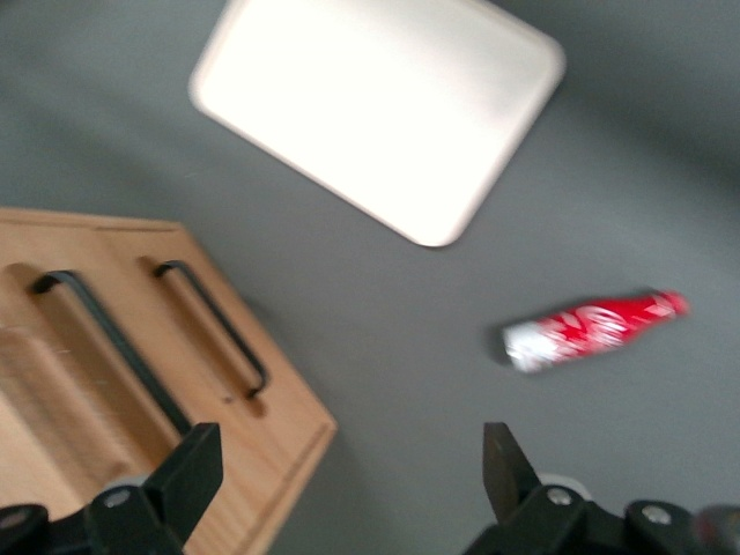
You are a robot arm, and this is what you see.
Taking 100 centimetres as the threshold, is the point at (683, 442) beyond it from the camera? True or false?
false
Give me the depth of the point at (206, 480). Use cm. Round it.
13
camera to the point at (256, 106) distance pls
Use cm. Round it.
56
